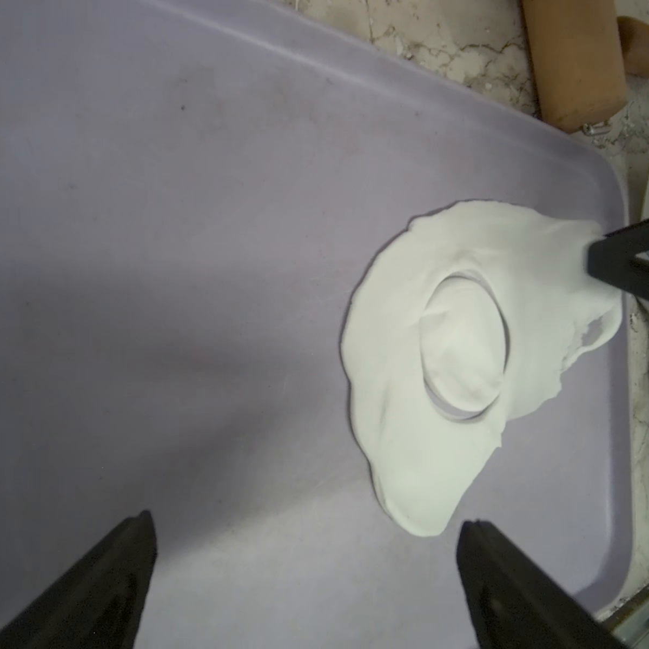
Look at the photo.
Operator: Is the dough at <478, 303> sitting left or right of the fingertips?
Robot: Right
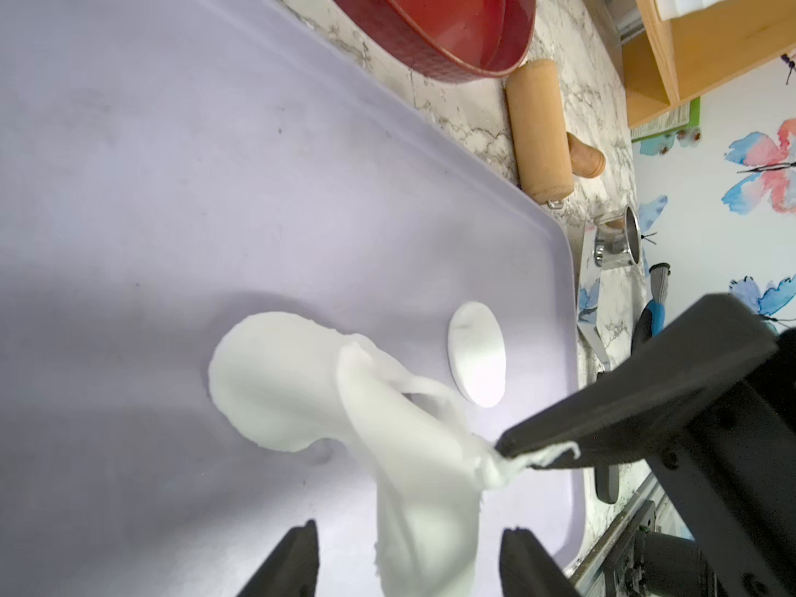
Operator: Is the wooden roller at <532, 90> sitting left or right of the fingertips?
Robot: Right
